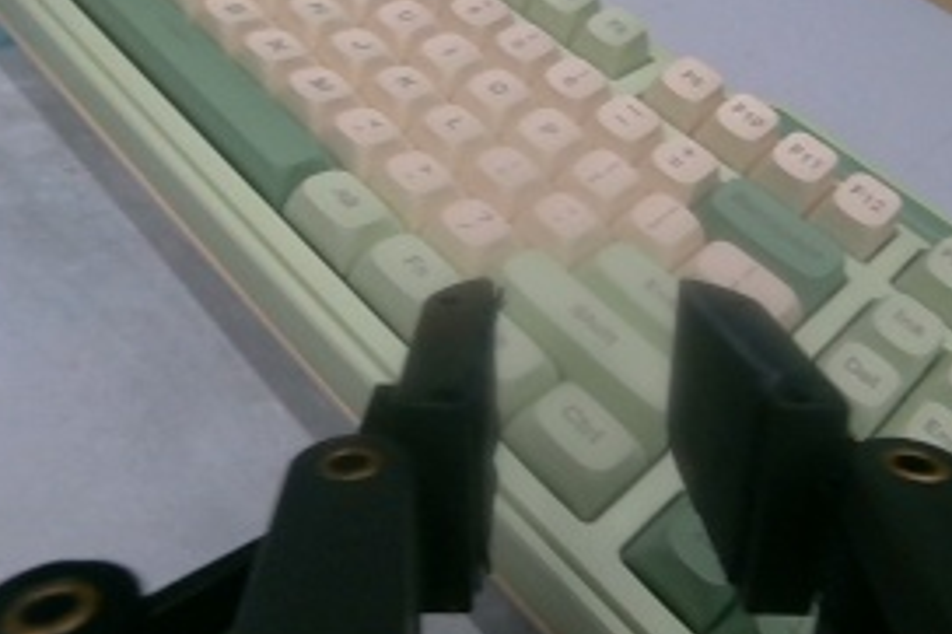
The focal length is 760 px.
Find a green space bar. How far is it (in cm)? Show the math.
Location: (243, 120)
Edge pixels: (154, 83), (204, 33)
Size in the image = √((204 - 154)² + (83 - 33)²) = 71 px
Actual size ≈ 1.7 cm
Depth = focal length · actual size / size in the image = 760 · 1.7 / 71 = 18.2 cm
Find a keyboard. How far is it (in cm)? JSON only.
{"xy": [397, 113], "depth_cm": 18.7}
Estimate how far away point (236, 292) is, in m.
0.173
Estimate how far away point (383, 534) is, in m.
0.064
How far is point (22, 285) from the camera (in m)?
0.165
